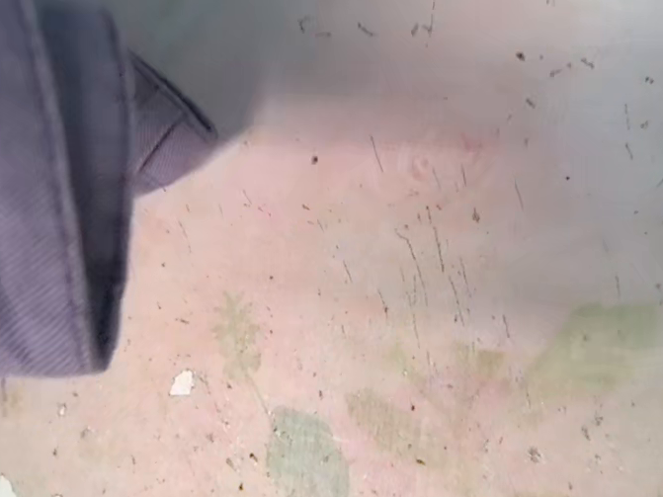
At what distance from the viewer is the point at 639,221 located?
0.800 ft

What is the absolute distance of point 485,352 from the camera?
9.87 inches

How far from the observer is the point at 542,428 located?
238 millimetres

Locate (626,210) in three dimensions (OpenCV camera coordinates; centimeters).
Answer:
(11.2, -1.3, 24.6)

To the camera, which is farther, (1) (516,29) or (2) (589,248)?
(1) (516,29)

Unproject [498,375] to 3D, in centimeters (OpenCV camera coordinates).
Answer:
(6.3, 4.5, 24.7)

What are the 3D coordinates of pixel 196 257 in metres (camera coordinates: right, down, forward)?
(-0.059, 0.005, 0.299)

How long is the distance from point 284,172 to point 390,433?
114 mm

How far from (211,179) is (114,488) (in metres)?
0.132

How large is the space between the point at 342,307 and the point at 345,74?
0.320 ft

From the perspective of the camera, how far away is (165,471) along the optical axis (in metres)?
0.281

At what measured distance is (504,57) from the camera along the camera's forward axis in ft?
0.902

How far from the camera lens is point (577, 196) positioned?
253mm

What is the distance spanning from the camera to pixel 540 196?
257mm

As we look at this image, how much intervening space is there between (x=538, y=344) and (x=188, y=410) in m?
0.146

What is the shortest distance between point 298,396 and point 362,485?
41mm

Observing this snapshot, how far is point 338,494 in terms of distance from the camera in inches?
10.08

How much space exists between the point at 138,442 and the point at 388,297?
12.2 centimetres

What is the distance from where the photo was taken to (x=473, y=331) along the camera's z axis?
0.833 feet

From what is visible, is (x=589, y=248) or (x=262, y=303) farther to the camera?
(x=262, y=303)
